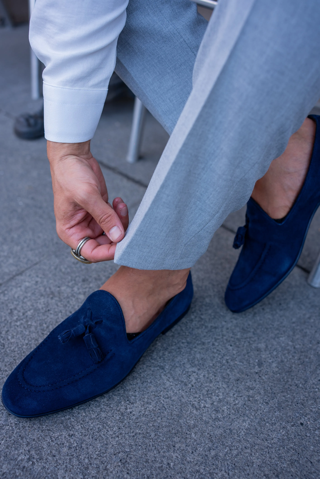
- the suede tassel at column 86, row 337 depth value: 0.562 m
